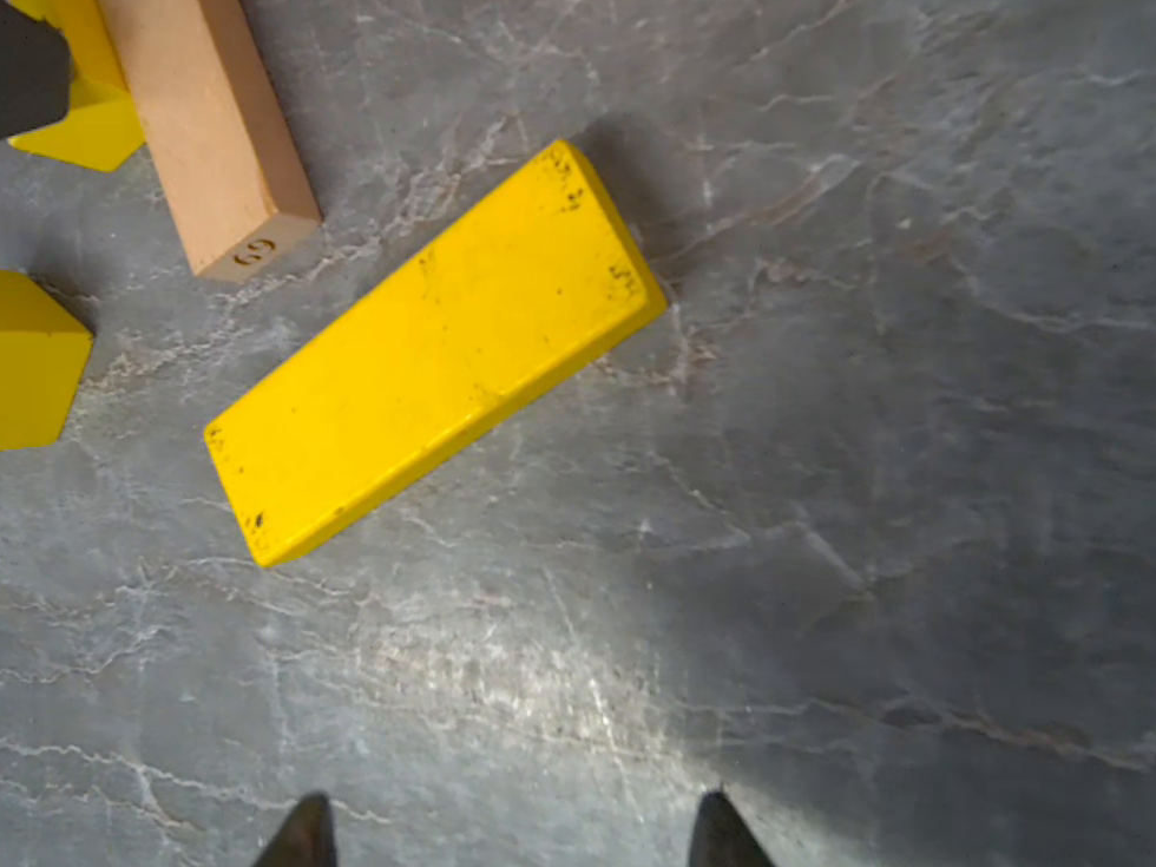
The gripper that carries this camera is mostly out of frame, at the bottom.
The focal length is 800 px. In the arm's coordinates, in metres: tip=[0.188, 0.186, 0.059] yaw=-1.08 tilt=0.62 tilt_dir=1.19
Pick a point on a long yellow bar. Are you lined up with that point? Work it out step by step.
Long yellow bar: at (434, 349)
Where the gripper would land if lowered straight down: (625, 706)
Gap right in the image ≈ -0.029 m
Gap up in the image ≈ 0.058 m
Image right, in the arm's axes = (cos(yaw), sin(yaw)) = (cos(-1.08), sin(-1.08)) = (0.471, -0.882)
Image up, in the arm's axes = (-sin(yaw), cos(yaw)) = (0.882, 0.471)
Move = gap right * image right + gap up * image up = -0.029 * (0.471, -0.882) + 0.058 * (0.882, 0.471) = (0.037, 0.053) m
Goal = tip + move = (0.188, 0.186) + (0.037, 0.053) = (0.225, 0.239) m
Length of the move = sqrt(0.037^2 + 0.053^2) = 0.065 m
Lined up (within 0.02 m)? 0.065 >= 0.02, so no
